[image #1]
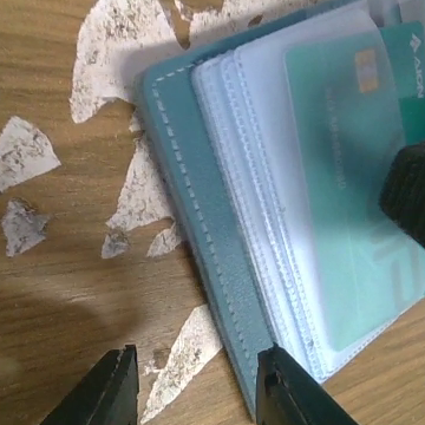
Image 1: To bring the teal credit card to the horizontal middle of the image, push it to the left.
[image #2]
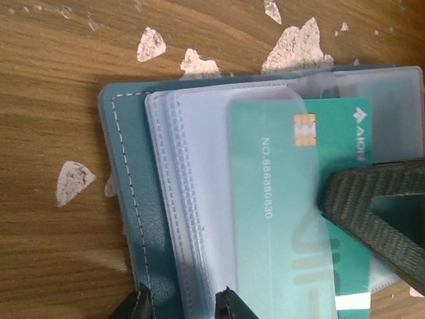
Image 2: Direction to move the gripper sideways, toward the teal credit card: right.
